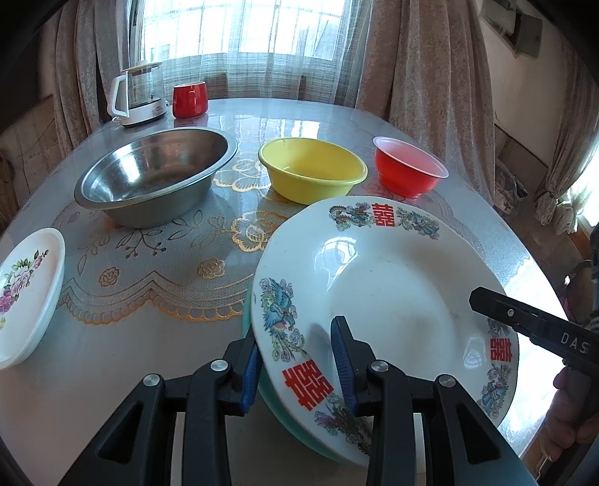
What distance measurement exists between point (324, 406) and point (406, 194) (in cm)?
28.2

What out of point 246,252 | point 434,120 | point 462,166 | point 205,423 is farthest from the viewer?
point 462,166

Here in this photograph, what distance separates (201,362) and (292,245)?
3.57 inches

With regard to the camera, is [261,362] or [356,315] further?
[356,315]

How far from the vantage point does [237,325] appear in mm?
139

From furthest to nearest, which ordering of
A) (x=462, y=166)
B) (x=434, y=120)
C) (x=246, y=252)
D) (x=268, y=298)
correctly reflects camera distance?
(x=462, y=166) → (x=434, y=120) → (x=246, y=252) → (x=268, y=298)

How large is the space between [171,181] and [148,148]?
56 millimetres

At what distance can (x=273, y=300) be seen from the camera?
0.370 ft

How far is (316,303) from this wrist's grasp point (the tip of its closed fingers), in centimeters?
1.6

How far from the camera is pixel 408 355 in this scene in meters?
0.132

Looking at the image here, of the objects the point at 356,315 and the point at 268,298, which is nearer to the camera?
the point at 268,298

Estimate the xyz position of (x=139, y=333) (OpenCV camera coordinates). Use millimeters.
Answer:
(-106, 48, 121)

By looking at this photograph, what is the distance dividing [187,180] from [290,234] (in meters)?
0.087

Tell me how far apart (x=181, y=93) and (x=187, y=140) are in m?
0.306

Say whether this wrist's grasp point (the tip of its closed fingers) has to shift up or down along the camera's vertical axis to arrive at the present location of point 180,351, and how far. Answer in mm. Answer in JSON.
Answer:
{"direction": "down", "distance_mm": 21}

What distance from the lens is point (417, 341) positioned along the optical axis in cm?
13.8

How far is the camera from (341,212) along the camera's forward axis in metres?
0.170

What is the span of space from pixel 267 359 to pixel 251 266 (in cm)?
9.5

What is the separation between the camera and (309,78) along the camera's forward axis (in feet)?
2.617

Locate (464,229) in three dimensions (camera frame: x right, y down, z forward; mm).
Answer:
(236, -45, 262)

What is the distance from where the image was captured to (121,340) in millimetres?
114

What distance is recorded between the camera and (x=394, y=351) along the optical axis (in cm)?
13.3

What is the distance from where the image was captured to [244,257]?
177 millimetres

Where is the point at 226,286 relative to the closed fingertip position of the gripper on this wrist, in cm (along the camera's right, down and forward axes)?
(-5.0, -1.6, 2.6)

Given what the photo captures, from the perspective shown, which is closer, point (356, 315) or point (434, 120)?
point (356, 315)

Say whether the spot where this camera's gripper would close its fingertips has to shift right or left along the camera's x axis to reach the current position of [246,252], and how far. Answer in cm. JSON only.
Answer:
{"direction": "left", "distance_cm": 4.1}

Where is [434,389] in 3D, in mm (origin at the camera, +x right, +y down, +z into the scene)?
(49, 46, 63)
